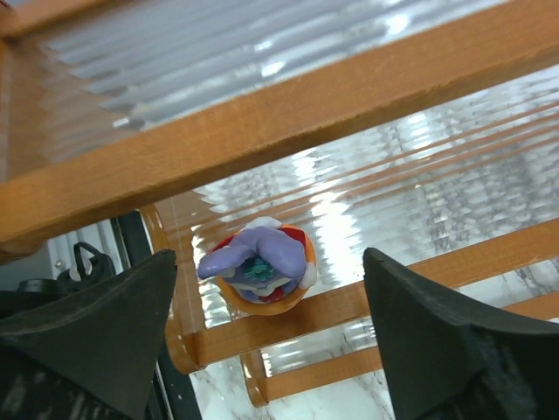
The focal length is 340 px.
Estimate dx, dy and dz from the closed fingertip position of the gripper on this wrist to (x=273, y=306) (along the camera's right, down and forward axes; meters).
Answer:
(0.002, 0.028, 0.024)

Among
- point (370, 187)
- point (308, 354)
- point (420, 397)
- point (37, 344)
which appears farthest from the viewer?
point (370, 187)

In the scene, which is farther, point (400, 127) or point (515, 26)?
point (400, 127)

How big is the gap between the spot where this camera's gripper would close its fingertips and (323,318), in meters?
0.075

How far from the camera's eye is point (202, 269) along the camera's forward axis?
0.112 m

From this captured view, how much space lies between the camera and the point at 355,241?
1.225 feet

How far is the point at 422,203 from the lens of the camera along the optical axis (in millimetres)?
374

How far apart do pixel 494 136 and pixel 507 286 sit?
0.552 ft

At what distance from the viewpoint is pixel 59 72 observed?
0.136 metres

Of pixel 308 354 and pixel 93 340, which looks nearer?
pixel 93 340

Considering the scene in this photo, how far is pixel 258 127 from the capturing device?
0.094m

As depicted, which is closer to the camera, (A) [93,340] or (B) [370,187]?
(A) [93,340]

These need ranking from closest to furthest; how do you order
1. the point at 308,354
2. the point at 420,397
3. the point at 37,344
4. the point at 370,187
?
the point at 37,344 → the point at 420,397 → the point at 308,354 → the point at 370,187

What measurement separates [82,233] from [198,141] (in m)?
0.414

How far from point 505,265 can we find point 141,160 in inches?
7.80

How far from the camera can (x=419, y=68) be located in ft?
0.299

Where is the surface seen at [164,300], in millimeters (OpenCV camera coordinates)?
(-46, 35, 135)

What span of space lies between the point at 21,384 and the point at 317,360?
0.310 metres

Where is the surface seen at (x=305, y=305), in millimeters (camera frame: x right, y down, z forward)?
(14, 57, 207)

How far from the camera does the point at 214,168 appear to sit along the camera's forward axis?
0.094 metres

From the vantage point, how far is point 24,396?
64 millimetres

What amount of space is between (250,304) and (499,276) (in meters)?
0.283

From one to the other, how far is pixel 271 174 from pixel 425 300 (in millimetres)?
346

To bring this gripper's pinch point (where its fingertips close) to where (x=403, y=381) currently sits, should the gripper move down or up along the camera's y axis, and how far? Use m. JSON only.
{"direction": "down", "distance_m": 0.031}

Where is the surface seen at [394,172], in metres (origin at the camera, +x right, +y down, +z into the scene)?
(0.129, -0.045, 0.393)

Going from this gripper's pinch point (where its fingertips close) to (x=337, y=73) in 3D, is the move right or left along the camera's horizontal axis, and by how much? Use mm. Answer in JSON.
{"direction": "right", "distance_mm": 22}

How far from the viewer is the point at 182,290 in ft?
0.717
